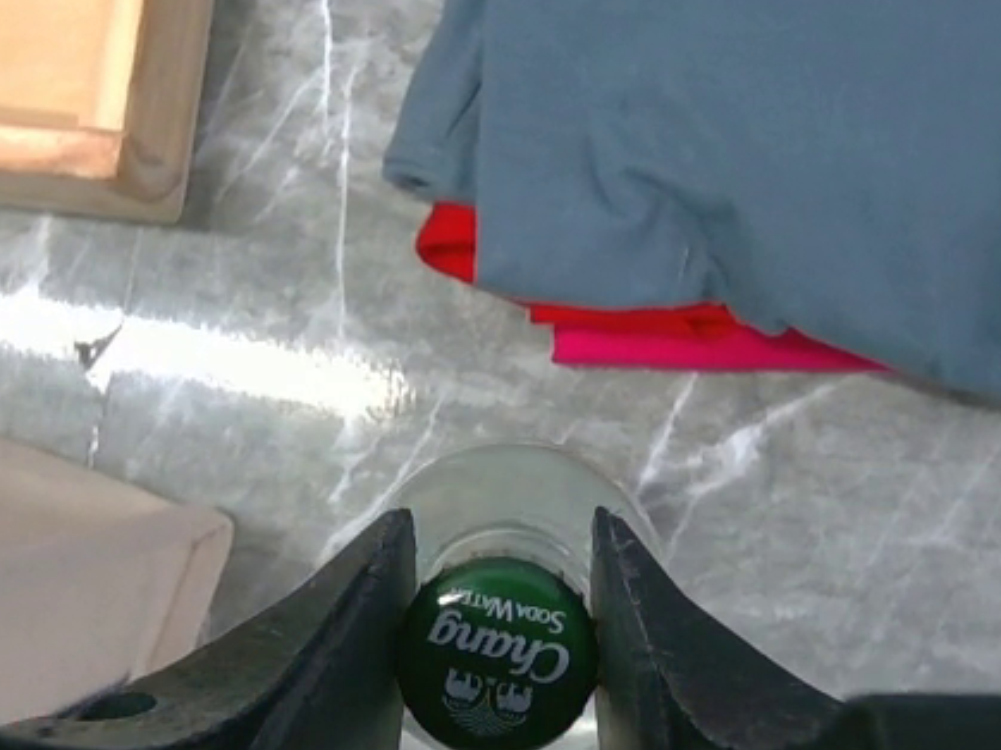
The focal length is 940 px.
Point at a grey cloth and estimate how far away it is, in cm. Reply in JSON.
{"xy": [923, 108], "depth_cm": 28.7}
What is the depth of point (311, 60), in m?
0.344
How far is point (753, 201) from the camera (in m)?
0.279
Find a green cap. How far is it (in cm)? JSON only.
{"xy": [498, 638], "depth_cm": 11.6}
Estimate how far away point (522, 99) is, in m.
0.295
